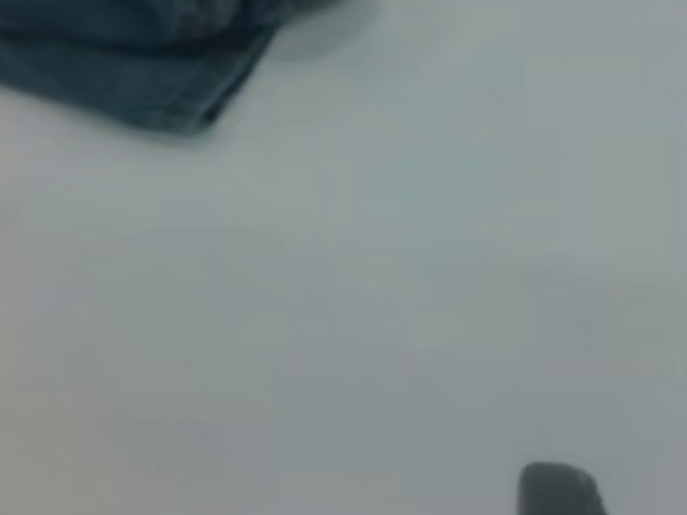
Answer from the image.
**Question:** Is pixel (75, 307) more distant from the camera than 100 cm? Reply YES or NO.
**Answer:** NO.

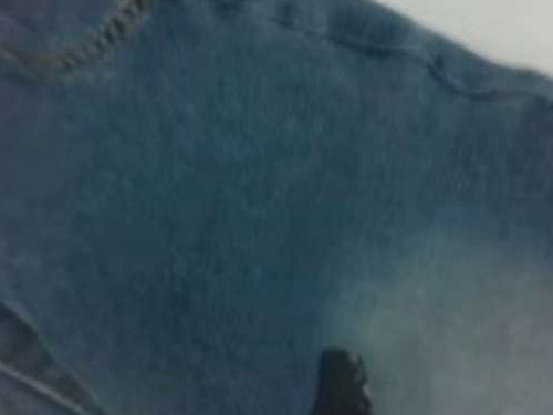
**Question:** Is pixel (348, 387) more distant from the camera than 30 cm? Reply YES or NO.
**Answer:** NO.

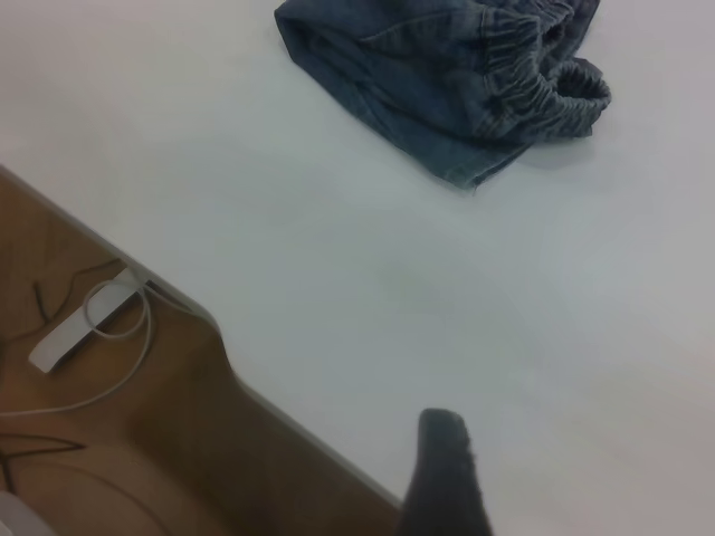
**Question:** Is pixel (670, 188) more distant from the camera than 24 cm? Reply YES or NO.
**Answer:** YES.

